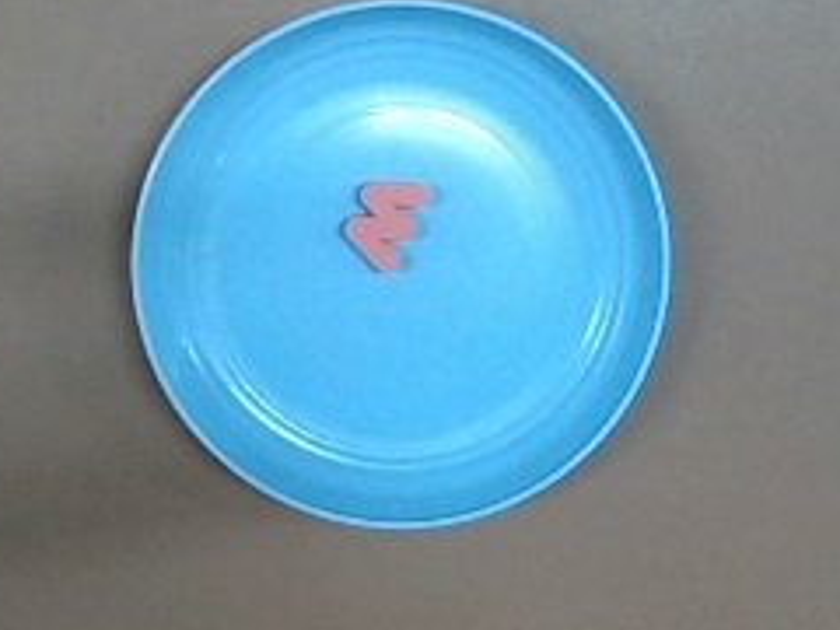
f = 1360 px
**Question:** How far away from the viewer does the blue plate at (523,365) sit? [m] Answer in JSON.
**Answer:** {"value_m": 0.527}

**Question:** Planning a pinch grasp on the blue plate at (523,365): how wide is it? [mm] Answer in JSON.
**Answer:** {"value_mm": 199}

